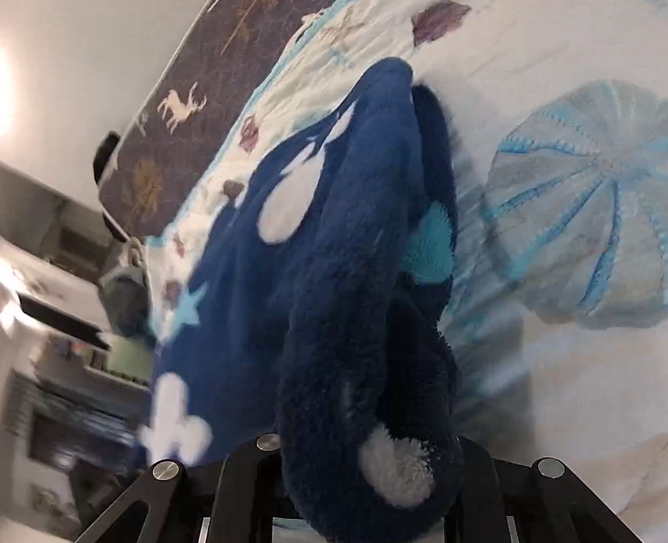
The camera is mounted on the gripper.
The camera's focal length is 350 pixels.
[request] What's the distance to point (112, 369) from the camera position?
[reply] ~1108mm
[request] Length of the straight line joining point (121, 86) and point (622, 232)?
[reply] ~1506mm
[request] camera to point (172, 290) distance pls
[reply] ~1095mm
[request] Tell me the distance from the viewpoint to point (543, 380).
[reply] ~84mm
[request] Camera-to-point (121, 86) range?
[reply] ~1024mm
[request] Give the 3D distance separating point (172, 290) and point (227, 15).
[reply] ~895mm
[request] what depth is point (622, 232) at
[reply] ~79mm
